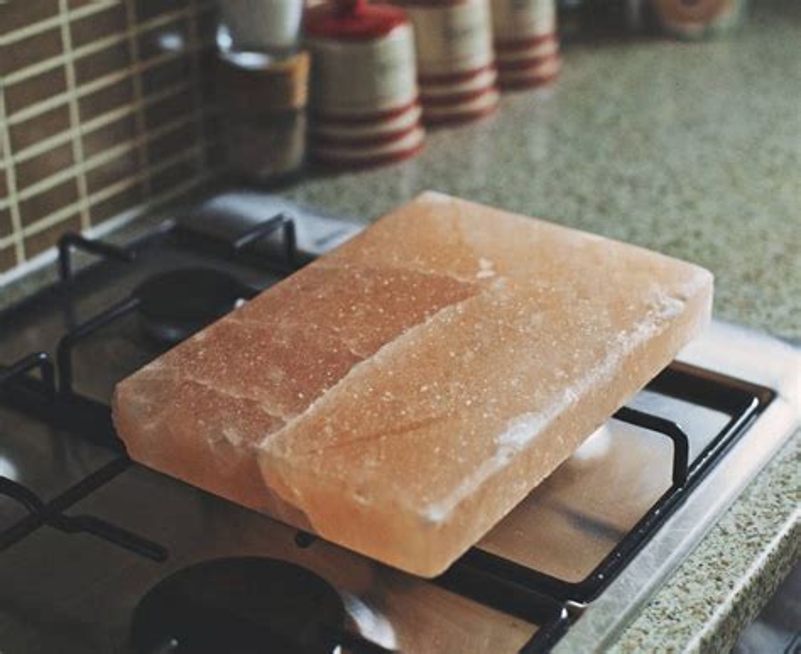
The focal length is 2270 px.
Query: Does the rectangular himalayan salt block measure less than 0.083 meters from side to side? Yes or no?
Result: no
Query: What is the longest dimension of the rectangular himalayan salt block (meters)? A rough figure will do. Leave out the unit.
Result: 0.3
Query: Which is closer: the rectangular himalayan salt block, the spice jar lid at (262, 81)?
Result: rectangular himalayan salt block
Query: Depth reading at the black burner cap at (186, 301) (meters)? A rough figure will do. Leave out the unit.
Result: 1.3
